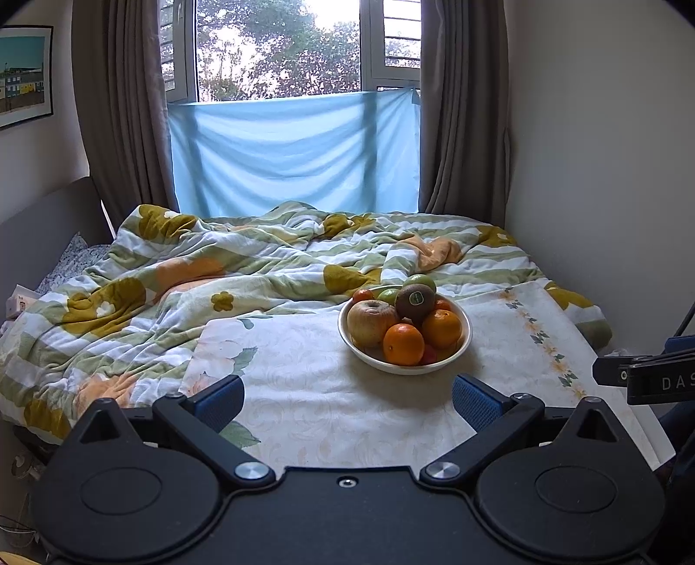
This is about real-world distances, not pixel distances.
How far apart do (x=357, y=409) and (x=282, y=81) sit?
1.544 meters

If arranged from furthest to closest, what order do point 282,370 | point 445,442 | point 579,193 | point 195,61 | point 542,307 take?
1. point 195,61
2. point 579,193
3. point 542,307
4. point 282,370
5. point 445,442

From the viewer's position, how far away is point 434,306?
488 millimetres

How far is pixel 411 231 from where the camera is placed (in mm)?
1236

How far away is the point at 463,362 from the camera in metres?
0.434

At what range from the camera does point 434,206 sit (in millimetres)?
1522

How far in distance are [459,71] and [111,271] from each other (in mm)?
1626

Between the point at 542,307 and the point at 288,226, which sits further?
the point at 288,226

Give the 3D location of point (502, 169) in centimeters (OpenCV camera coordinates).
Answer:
(73.9, -64.2, 133.2)

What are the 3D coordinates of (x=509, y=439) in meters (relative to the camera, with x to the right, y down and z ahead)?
(0.042, 0.035, 0.072)

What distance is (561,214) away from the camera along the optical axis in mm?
1008

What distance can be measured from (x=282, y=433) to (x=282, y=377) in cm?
9.0

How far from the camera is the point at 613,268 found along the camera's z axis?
76.6 centimetres

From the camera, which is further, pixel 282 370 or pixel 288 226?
pixel 288 226

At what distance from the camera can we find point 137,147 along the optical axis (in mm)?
1147

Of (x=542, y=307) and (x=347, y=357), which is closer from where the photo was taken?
(x=347, y=357)

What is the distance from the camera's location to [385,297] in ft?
1.585

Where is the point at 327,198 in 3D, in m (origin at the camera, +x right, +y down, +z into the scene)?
(-0.104, -0.540, 1.609)

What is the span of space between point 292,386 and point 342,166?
1.379m

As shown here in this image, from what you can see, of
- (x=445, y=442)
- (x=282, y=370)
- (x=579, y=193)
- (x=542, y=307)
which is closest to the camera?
(x=445, y=442)

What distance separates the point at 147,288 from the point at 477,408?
40.98 inches

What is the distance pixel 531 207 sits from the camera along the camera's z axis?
3.943ft

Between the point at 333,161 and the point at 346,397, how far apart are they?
139.8 centimetres
